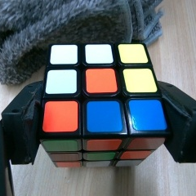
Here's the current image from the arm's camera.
**Question:** 10 cm: is the puzzle cube near <101, 103> wider than that?
**Answer:** No.

**Question:** Looking at this photo, what's the depth of the puzzle cube near <101, 103>? Use cm. Number only.
**Answer:** 8.0

